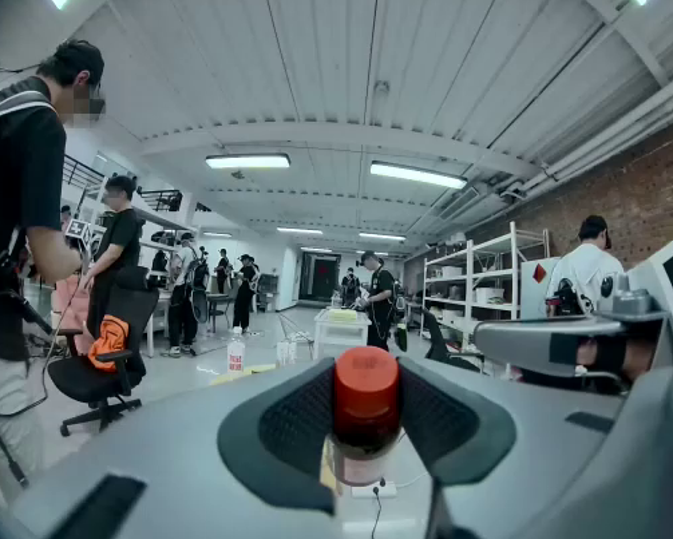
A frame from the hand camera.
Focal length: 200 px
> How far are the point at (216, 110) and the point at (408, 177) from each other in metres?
2.41
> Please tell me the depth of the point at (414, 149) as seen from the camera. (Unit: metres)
1.90
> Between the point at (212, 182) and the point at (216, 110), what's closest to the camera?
point at (216, 110)
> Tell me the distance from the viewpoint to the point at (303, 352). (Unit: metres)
3.13
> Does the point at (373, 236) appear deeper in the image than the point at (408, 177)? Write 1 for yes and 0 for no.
1
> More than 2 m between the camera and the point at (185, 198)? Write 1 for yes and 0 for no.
1
